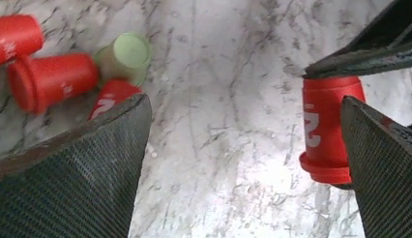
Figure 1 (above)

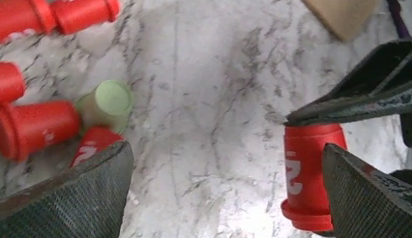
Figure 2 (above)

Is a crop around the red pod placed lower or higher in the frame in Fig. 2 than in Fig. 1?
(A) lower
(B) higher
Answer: A
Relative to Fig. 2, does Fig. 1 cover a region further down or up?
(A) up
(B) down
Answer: B
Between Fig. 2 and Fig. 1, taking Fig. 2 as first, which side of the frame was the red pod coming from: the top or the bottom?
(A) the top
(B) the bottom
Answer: B
